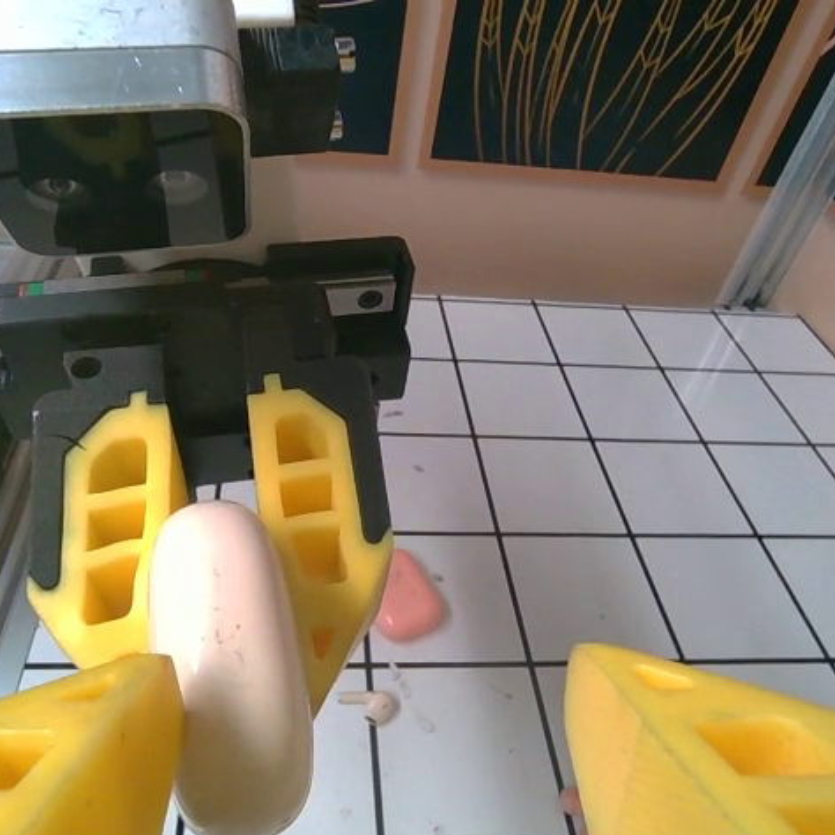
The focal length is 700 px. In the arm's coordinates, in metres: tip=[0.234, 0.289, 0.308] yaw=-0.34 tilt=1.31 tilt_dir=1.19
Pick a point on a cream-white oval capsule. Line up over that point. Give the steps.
Cream-white oval capsule: at (222, 620)
Where the gripper would land: below the picture
Gap right in the picture ≈ -0.021 m
Gap up in the picture ≈ 0.008 m
Picture right, in the arm's axes = (cos(yaw), sin(yaw)) = (cos(-0.34), sin(-0.34)) = (0.943, -0.333)
Picture up, in the arm's axes = (-sin(yaw), cos(yaw)) = (0.333, 0.943)
Move = gap right · picture right + gap up · picture up = -0.021 · (0.943, -0.333) + 0.008 · (0.333, 0.943) = (-0.017, 0.015) m
Goal = tip + move = (0.234, 0.289) + (-0.017, 0.015) = (0.217, 0.304) m
Distance to move = √((-0.017)² + 0.015²) = 0.023 m
Lined up to begin with (within 0.02 m)? 0.023 ≥ 0.02, so no
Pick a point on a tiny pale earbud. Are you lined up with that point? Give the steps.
Tiny pale earbud: at (379, 703)
Where the gripper would land: below the picture
Gap right in the picture ≈ 0.048 m
Gap up in the picture ≈ 0.143 m
Picture right, in the arm's axes = (cos(yaw), sin(yaw)) = (cos(-0.34), sin(-0.34)) = (0.943, -0.333)
Picture up, in the arm's axes = (-sin(yaw), cos(yaw)) = (0.333, 0.943)
Move = gap right · picture right + gap up · picture up = 0.048 · (0.943, -0.333) + 0.143 · (0.333, 0.943) = (0.093, 0.119) m
Goal = tip + move = (0.234, 0.289) + (0.093, 0.119) = (0.327, 0.408) m
Distance to move = √(0.093² + 0.119²) = 0.151 m
Lined up (within 0.02 m)? 0.151 ≥ 0.02, so no
